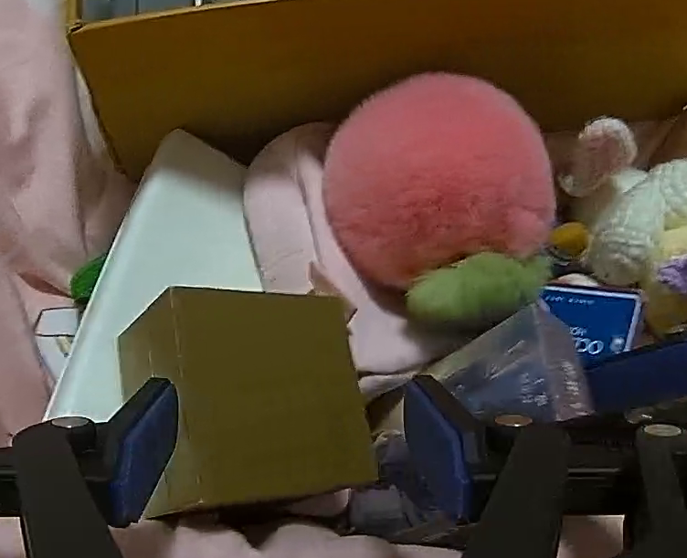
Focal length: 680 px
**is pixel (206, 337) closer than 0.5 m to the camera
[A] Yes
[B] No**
[A]

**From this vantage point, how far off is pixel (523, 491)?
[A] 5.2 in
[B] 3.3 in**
[B]

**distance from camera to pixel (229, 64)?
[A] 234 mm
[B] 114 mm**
[A]

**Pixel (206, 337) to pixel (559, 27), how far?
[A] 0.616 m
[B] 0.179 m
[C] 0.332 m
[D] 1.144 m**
[B]

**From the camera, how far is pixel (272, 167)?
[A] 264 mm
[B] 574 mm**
[A]

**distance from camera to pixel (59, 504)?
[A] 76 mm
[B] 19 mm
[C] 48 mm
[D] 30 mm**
[A]

